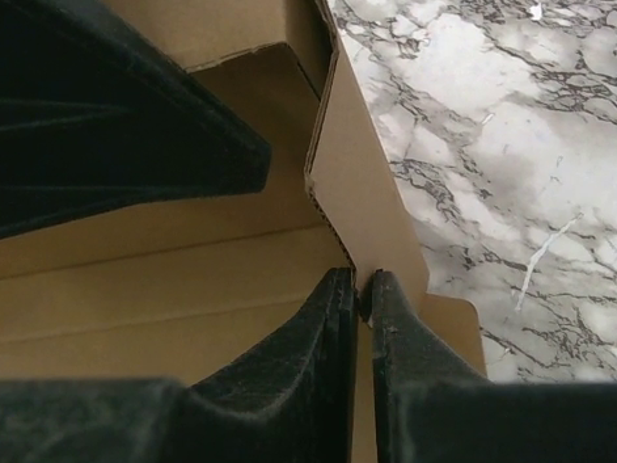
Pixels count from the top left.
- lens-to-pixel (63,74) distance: 0.097 meters
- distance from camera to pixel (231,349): 0.219 meters
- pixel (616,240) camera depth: 0.189 meters
